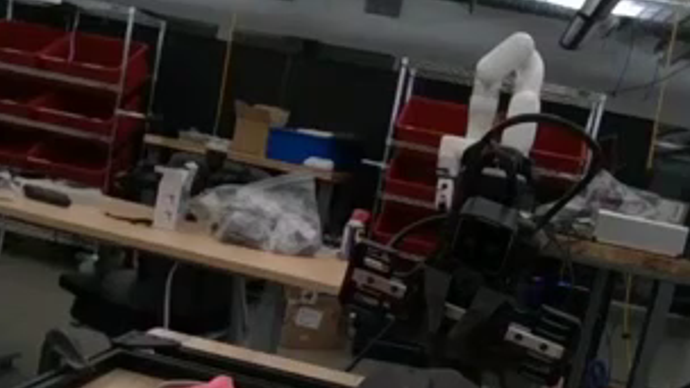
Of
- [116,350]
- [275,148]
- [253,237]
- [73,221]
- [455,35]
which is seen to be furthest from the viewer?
[455,35]

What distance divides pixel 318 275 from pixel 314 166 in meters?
2.31

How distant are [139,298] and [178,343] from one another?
1.97 meters

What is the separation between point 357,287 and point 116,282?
8.117 ft

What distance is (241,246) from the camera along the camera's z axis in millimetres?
2518

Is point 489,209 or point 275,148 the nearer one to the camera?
point 489,209

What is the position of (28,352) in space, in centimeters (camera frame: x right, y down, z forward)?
(-127.7, 64.1, 292.0)

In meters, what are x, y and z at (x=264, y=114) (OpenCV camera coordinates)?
(-0.506, -0.485, 4.723)

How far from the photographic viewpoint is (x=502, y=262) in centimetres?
56.2

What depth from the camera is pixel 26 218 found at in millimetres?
2195

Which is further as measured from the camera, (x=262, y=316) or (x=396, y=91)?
(x=396, y=91)

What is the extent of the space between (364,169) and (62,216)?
2.76m

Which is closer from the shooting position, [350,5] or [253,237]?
[253,237]

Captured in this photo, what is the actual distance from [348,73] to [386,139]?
58.5cm

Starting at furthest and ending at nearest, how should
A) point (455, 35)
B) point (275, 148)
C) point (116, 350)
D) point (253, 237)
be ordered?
point (455, 35)
point (275, 148)
point (253, 237)
point (116, 350)

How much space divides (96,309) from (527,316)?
258.3cm

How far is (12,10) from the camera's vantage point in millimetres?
5164

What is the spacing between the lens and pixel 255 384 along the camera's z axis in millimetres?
814

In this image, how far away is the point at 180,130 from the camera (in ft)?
16.92

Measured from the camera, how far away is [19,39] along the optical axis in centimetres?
498.8

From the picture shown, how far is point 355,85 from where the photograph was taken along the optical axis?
5138mm

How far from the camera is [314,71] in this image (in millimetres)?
5167

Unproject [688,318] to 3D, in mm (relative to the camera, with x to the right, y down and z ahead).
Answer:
(2441, 885, 5090)
